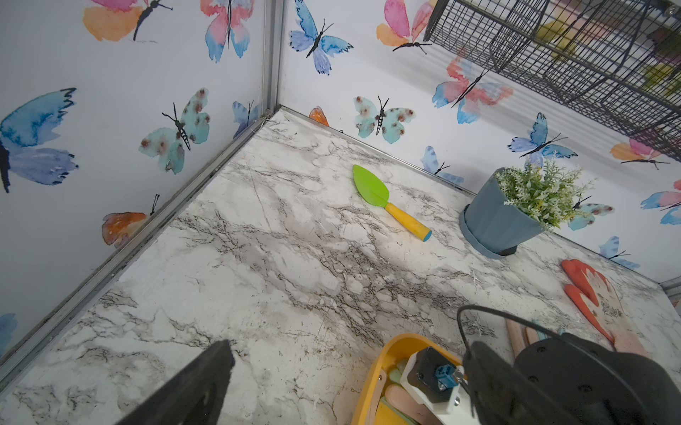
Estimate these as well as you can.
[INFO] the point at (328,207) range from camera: 44.5 centimeters
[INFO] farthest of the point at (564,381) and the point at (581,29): the point at (581,29)
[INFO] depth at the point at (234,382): 26.6 centimeters
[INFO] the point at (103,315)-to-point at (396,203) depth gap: 24.0 centimeters
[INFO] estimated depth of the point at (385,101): 55.4 centimeters
